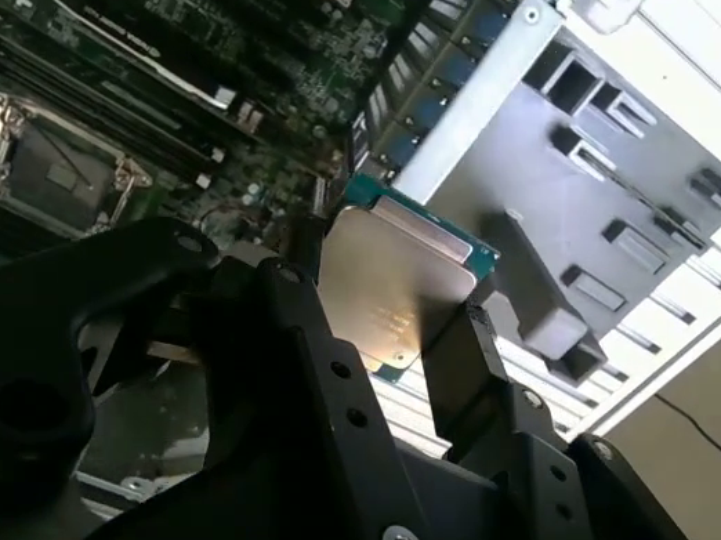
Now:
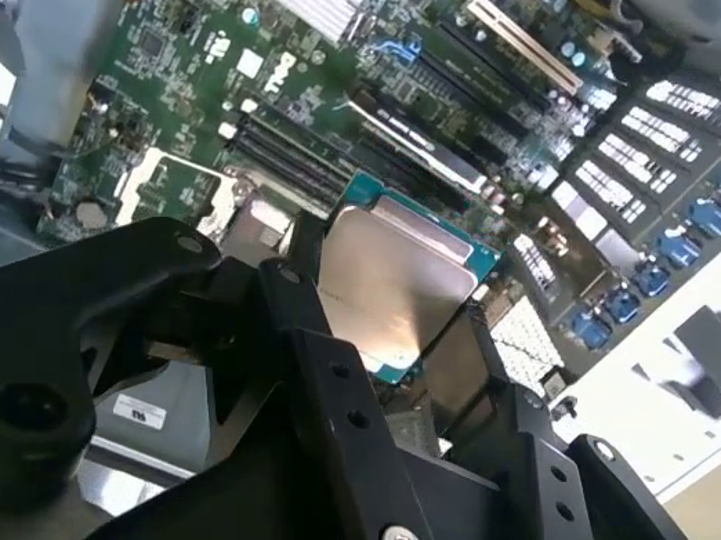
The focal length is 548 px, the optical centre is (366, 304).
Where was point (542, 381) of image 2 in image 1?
hidden
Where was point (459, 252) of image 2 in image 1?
moved
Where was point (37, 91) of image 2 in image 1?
out of view
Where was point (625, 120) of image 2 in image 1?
[411, 39]
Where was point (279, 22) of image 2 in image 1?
out of view
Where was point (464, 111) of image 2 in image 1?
[241, 29]
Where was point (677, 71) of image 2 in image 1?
out of view
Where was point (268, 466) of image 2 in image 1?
on the gripper
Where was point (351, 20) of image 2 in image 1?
out of view
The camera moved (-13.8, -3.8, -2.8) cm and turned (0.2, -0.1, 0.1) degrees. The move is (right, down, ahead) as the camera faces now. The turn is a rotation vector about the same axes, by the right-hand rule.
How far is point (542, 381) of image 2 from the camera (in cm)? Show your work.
Same point in image 1: hidden, so can't triangulate
Estimated depth ≈ 31.3 cm
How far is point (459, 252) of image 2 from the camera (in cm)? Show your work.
Same point in image 1: it moved, so can't triangulate
Estimated depth ≈ 14.2 cm
